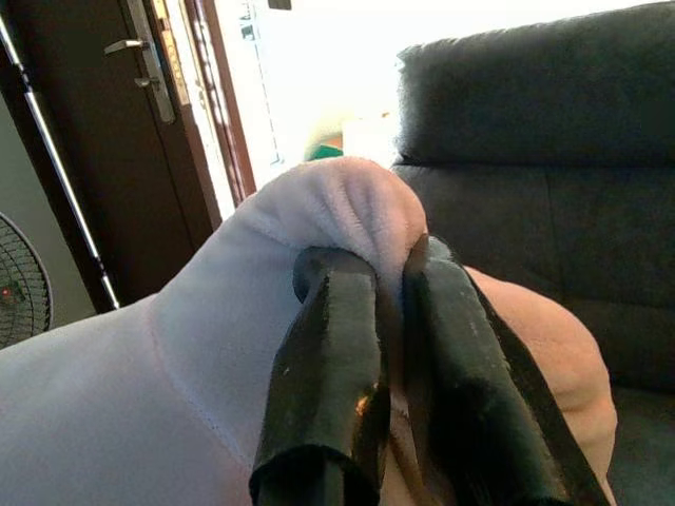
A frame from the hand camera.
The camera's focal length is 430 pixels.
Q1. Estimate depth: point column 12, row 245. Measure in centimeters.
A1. Depth: 50.9 centimeters.

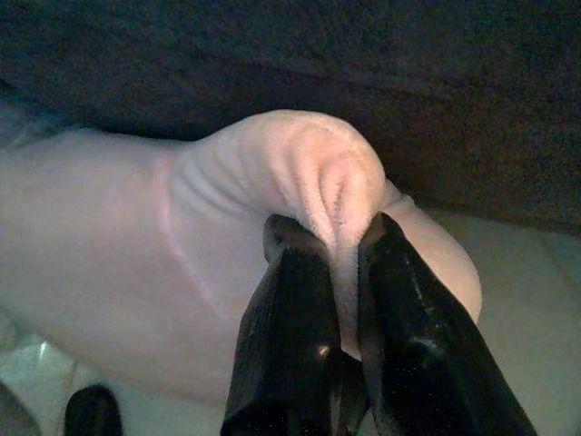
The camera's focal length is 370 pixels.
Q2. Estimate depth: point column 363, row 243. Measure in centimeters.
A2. Depth: 7.7 centimeters.

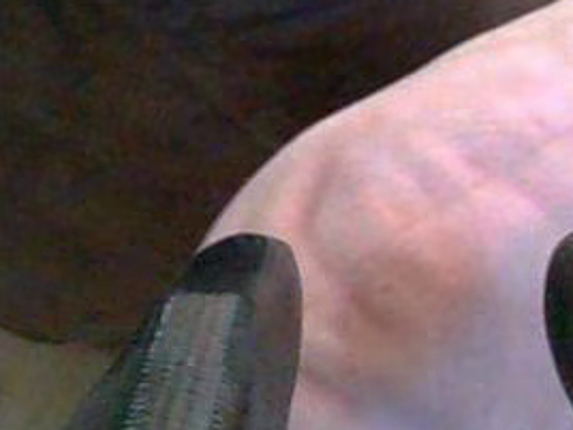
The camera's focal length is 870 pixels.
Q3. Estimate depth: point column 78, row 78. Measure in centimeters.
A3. Depth: 33.4 centimeters.

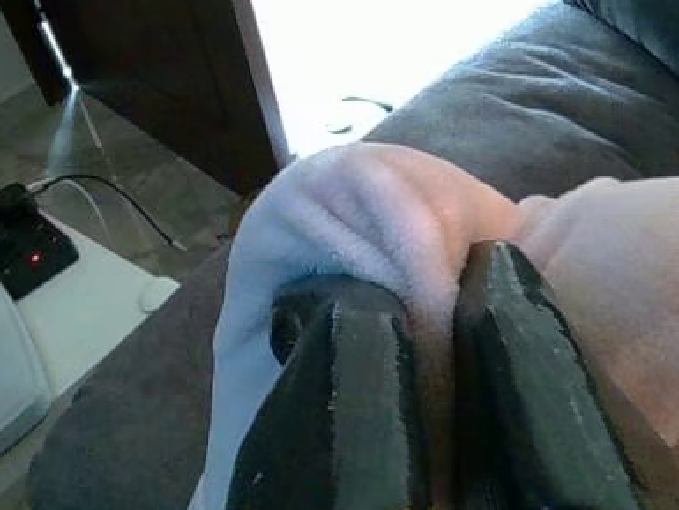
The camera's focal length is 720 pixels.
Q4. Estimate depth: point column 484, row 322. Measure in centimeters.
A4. Depth: 7.5 centimeters.

